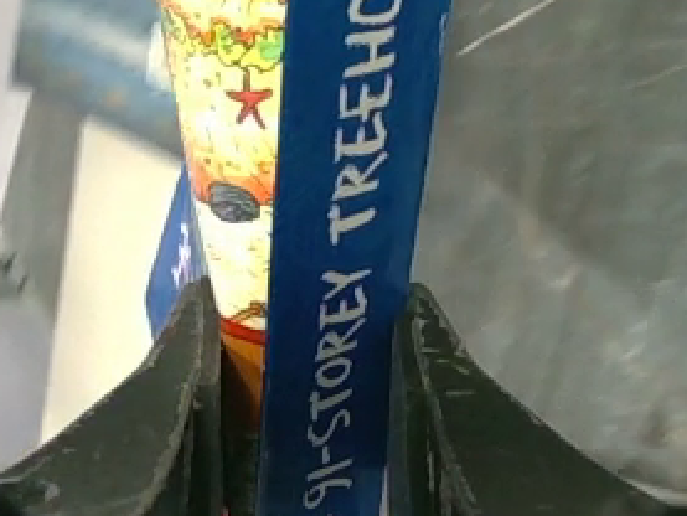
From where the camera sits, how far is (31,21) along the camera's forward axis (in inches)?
16.37

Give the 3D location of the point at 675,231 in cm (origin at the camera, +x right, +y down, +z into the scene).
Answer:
(10.9, -0.9, 32.1)

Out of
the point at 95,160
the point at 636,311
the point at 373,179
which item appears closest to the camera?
the point at 373,179

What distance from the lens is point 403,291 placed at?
11.7 cm

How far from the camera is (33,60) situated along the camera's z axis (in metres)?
0.417

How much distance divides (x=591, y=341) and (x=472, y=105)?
0.104m

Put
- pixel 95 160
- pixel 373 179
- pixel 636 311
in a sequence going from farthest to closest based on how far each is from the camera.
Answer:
1. pixel 95 160
2. pixel 636 311
3. pixel 373 179

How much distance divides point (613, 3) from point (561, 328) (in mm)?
118

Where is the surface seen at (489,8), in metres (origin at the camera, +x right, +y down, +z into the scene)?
(0.057, -0.098, 0.376)

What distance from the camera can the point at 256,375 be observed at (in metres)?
0.117

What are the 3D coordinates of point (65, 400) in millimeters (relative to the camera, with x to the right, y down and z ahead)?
(-151, 77, 536)

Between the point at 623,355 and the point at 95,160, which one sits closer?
the point at 623,355

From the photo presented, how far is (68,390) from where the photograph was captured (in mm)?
532

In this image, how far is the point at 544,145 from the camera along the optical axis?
0.360 meters

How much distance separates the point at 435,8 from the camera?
0.096m

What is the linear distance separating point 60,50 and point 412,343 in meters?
0.330

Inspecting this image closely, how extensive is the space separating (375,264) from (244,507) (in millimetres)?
37

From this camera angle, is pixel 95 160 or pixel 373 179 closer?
pixel 373 179

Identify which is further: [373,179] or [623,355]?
[623,355]

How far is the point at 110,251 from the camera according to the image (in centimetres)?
48.8

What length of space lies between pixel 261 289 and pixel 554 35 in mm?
272

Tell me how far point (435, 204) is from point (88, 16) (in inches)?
6.39

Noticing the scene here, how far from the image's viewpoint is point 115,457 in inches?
3.25
